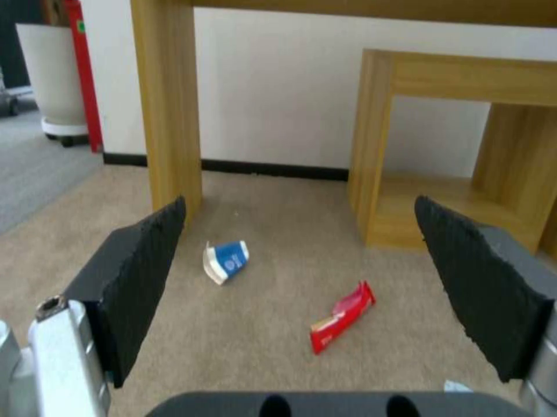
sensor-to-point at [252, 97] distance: 4.3 feet
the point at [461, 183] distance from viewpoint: 4.0 feet
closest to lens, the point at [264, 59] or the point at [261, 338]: the point at [261, 338]
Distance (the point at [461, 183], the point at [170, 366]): 4.2 feet
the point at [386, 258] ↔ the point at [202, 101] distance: 3.2 feet
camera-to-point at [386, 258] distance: 3.0 feet
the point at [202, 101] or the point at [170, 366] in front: the point at [170, 366]
